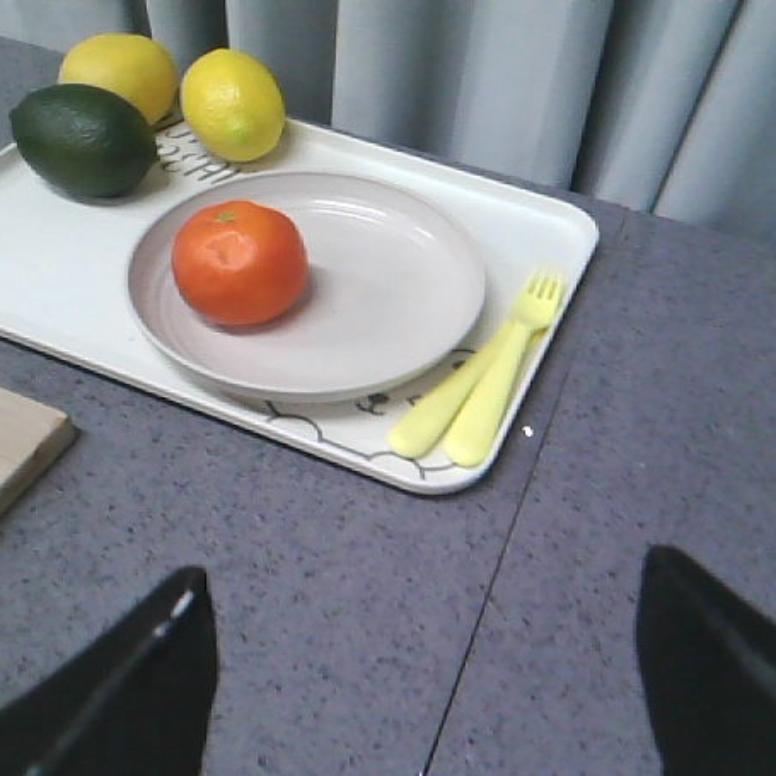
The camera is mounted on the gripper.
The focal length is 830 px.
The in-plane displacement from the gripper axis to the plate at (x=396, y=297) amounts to 1.5 centimeters to the left and 5.4 centimeters down.
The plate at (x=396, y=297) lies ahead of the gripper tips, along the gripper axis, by 39.6 centimeters.
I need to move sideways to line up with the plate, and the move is 1.5 centimeters to the left.
